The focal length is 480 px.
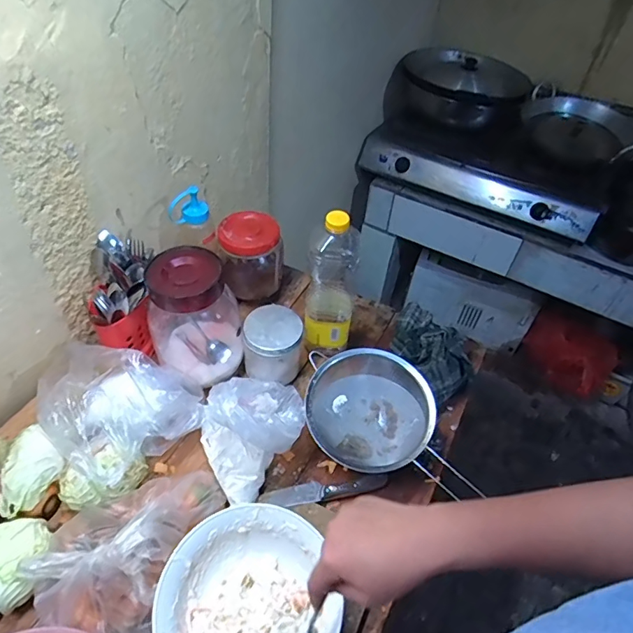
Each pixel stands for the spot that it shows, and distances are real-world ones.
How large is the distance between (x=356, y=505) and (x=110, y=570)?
265mm

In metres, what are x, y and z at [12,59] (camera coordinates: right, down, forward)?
(-0.333, -0.282, 0.522)

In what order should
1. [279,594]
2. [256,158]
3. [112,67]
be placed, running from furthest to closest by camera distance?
1. [256,158]
2. [112,67]
3. [279,594]

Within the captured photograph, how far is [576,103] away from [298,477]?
58.37 inches

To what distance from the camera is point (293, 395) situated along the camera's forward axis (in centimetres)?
66.8

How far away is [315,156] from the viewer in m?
1.54

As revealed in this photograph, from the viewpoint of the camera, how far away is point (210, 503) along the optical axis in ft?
1.93

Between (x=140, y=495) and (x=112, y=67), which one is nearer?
(x=140, y=495)

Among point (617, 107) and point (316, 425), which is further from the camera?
point (617, 107)

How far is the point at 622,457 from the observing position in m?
1.64

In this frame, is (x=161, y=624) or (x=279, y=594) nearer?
(x=161, y=624)

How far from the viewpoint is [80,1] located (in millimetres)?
560

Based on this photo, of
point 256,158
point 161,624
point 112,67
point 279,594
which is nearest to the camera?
point 161,624

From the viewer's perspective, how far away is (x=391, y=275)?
174.8 cm

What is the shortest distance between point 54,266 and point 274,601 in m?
0.53

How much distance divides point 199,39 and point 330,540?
2.421 feet

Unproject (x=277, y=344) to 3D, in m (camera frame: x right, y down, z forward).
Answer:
(-0.057, 0.040, 0.688)

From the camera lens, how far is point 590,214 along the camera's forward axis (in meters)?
1.33

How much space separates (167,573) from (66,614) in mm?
103

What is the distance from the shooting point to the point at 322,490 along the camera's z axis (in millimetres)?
631

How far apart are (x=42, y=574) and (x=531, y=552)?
0.48 m

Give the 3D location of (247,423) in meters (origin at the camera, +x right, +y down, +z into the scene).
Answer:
(-0.077, 0.119, 0.530)

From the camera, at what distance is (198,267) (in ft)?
2.12
